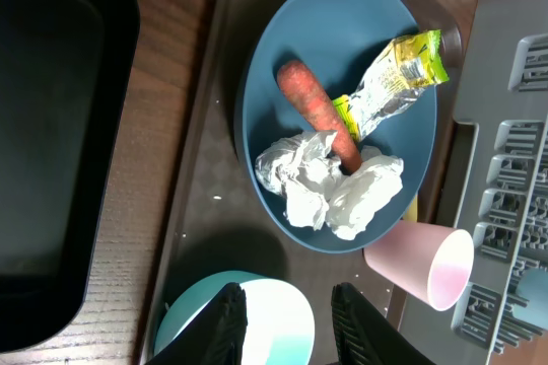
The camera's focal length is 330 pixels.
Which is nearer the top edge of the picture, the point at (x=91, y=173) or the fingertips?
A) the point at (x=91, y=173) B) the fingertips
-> A) the point at (x=91, y=173)
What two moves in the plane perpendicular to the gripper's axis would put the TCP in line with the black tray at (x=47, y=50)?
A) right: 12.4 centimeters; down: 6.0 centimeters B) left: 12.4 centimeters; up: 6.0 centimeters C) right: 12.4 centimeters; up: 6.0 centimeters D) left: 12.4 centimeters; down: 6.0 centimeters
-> B) left: 12.4 centimeters; up: 6.0 centimeters
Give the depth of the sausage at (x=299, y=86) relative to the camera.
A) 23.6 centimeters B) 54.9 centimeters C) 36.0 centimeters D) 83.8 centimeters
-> A) 23.6 centimeters
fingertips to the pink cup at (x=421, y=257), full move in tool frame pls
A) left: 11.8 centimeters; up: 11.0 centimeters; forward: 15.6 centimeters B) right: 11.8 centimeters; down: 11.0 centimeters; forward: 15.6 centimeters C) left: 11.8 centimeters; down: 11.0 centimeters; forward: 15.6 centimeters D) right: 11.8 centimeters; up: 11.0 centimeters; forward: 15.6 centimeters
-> B) right: 11.8 centimeters; down: 11.0 centimeters; forward: 15.6 centimeters
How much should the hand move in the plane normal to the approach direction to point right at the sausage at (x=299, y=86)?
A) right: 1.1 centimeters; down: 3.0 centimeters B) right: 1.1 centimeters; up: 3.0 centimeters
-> B) right: 1.1 centimeters; up: 3.0 centimeters
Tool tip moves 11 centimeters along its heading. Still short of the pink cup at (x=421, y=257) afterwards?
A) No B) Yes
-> B) Yes
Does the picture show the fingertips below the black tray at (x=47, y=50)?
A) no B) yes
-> B) yes
